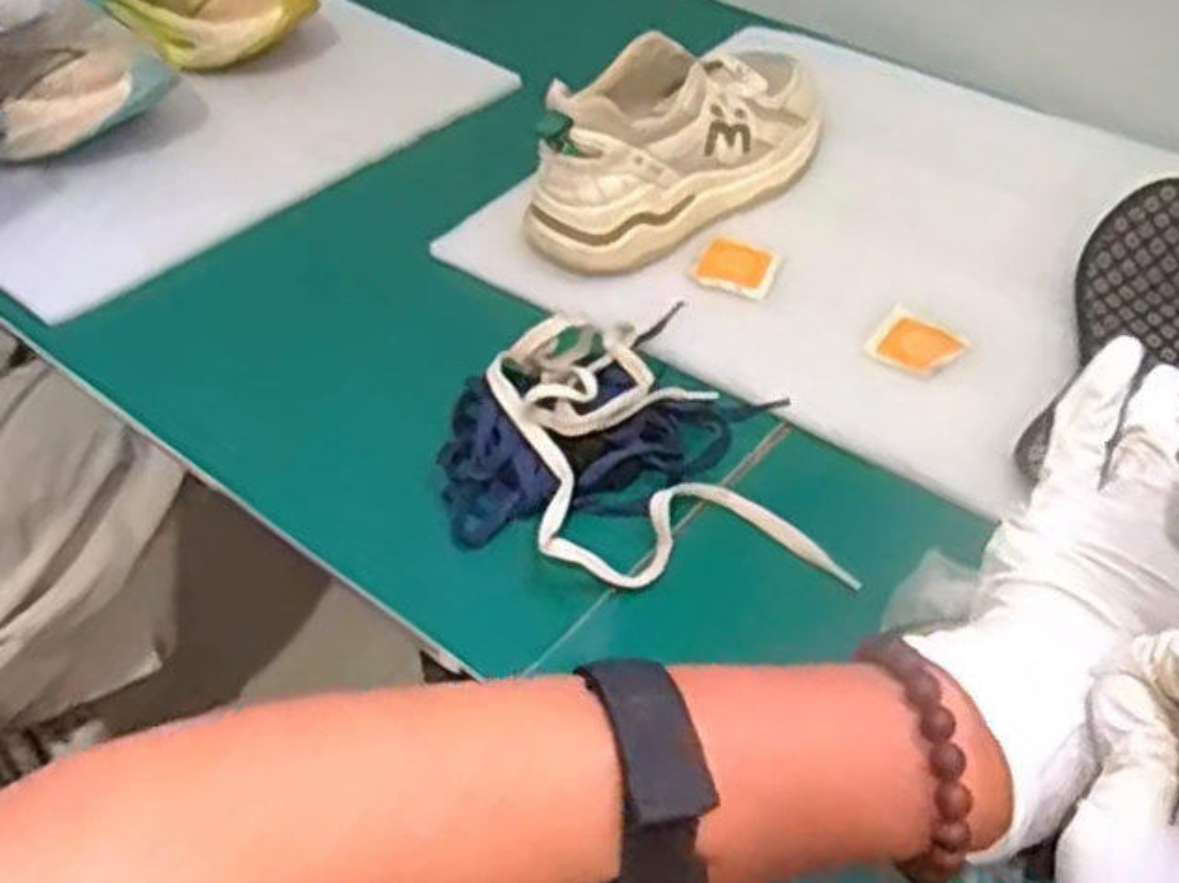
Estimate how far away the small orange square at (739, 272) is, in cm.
72.6
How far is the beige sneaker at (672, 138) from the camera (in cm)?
75.6
